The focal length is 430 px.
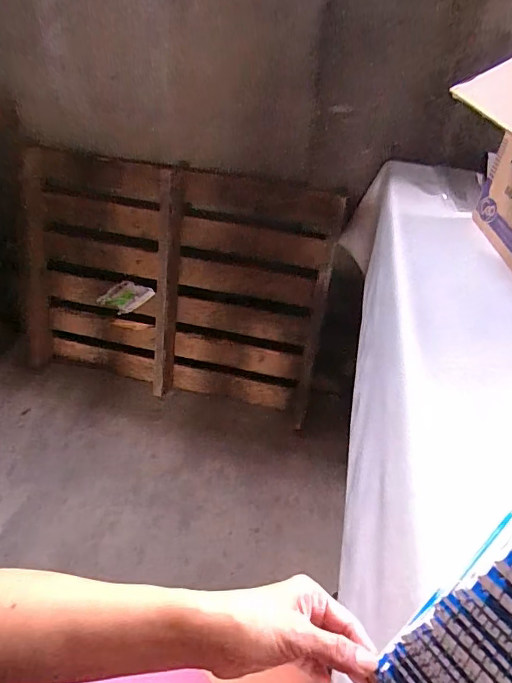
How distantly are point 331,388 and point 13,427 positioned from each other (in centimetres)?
101.6

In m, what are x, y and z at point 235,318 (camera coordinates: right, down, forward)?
(-0.065, -0.074, 1.354)

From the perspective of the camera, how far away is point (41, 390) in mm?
1392

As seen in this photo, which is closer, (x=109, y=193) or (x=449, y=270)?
(x=449, y=270)

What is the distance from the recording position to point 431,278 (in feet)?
2.208

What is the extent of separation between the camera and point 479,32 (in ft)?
3.165

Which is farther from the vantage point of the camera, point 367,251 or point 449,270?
point 367,251

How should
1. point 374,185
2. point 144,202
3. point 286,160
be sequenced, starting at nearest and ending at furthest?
point 374,185 < point 286,160 < point 144,202

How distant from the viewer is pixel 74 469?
1.262 metres

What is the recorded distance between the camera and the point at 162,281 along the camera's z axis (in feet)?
4.356

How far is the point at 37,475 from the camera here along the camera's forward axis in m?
1.249

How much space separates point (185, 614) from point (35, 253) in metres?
1.333

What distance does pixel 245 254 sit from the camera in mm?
1259

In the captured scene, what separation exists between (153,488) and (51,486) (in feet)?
0.960

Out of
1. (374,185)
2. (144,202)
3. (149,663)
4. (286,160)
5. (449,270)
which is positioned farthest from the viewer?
(144,202)

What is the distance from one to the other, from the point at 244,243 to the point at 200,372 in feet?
1.516

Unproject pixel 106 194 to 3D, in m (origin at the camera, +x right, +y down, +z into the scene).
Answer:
(-0.446, -0.438, 1.274)

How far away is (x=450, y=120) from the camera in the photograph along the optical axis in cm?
100.3

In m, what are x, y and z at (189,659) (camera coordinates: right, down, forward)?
(-0.047, 0.222, 0.298)

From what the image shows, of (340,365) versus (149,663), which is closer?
(149,663)

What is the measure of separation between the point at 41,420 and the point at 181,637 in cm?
121.0

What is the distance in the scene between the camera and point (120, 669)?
0.982 feet

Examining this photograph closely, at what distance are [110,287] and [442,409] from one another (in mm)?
1140
